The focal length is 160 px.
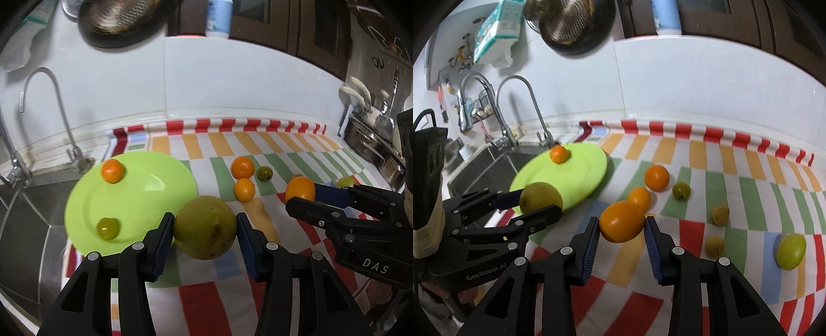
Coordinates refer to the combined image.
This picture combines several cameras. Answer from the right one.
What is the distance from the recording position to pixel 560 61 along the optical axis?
13.53 inches

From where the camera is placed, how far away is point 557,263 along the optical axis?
66mm

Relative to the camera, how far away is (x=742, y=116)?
273 millimetres

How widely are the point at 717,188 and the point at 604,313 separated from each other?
0.245 m

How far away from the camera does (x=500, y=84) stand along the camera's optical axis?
0.784 ft

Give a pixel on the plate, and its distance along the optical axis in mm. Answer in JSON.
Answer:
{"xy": [578, 178], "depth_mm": 298}

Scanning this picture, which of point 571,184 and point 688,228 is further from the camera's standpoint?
point 571,184

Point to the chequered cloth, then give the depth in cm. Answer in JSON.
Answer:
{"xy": [735, 186], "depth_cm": 22.6}

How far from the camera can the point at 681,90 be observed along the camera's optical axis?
304mm

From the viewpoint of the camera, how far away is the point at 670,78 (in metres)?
0.295

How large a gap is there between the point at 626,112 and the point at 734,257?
15.62 inches

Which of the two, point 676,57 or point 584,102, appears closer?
point 676,57

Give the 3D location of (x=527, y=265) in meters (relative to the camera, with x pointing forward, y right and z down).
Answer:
(0.061, -0.048, 0.044)

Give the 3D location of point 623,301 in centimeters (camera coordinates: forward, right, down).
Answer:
(13.6, 0.2, 13.5)

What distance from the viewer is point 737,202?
20.1cm

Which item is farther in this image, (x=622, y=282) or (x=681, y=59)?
(x=681, y=59)

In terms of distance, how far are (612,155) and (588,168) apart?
67 millimetres

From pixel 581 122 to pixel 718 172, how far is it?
383 mm

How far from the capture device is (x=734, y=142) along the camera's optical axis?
30.2cm

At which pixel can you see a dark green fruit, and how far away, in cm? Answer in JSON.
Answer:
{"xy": [681, 191], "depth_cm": 21.6}
